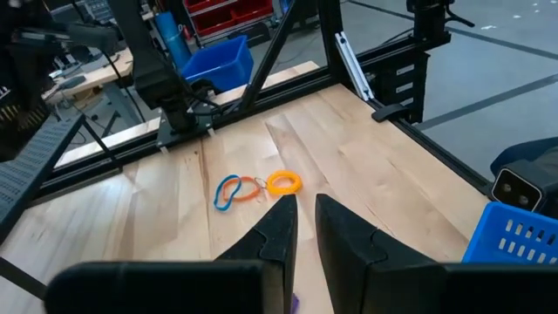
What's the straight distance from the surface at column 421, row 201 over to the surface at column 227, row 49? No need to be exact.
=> They're about 77 in apart.
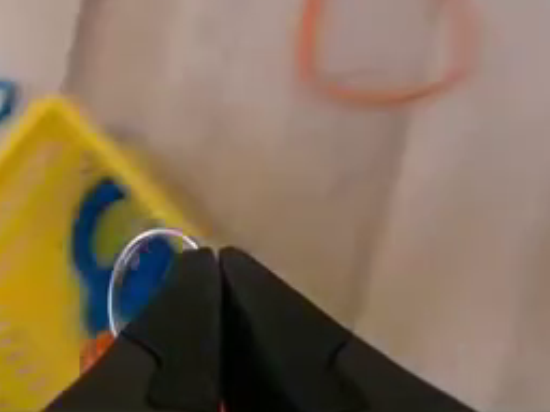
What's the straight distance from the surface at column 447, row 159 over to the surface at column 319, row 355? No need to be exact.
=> They're about 7 in apart.
